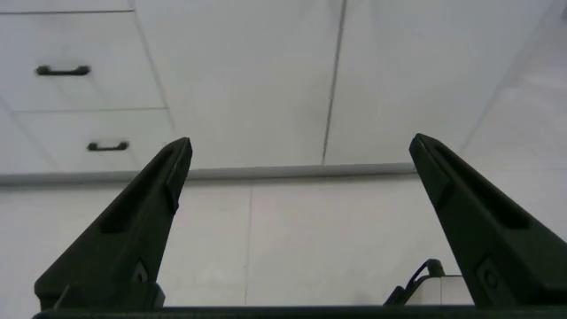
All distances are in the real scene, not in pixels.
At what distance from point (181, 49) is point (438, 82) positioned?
21.60 inches

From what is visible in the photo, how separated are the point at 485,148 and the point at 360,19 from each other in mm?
743

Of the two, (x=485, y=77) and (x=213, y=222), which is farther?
(x=213, y=222)

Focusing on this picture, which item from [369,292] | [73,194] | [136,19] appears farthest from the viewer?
[73,194]

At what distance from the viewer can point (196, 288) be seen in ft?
2.300

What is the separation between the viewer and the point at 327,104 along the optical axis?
67.0 cm

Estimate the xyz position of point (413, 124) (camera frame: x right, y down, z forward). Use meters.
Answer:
(0.324, -0.097, 0.713)

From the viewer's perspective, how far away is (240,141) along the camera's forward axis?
745mm

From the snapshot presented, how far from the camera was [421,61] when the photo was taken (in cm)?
59.8

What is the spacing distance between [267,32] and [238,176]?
18.67 inches

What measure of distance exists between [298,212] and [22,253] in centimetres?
74.1

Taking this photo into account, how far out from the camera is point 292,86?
63.8cm

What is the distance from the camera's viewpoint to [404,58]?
23.41 inches

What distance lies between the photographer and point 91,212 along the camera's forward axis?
849 mm

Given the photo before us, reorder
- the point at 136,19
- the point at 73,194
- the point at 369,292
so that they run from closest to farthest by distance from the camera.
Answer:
the point at 136,19 → the point at 369,292 → the point at 73,194

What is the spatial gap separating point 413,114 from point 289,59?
0.328 m

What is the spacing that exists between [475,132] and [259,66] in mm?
573

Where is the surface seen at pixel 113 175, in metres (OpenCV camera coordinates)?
(-0.518, 0.037, 0.893)

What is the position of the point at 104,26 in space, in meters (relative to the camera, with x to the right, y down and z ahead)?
(-0.337, -0.262, 0.548)

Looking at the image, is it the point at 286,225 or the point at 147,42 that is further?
the point at 286,225

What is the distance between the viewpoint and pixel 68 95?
65.3cm

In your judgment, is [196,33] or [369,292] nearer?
[196,33]

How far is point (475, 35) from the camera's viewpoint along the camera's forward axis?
563 mm
